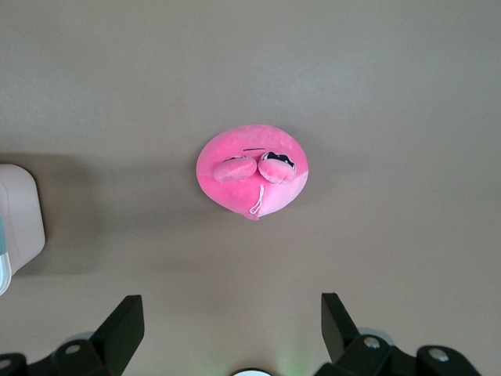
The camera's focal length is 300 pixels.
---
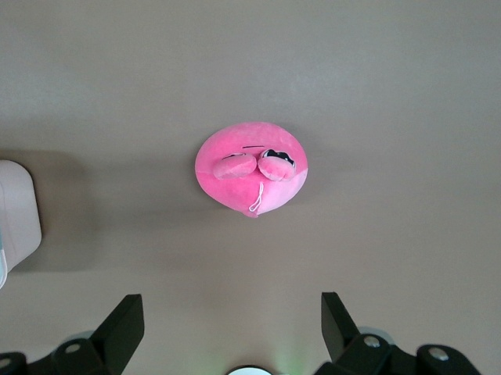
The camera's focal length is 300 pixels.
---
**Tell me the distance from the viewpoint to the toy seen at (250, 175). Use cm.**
Its depth is about 43.7 centimetres.

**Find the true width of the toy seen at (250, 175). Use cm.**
Approximately 17.5 centimetres.

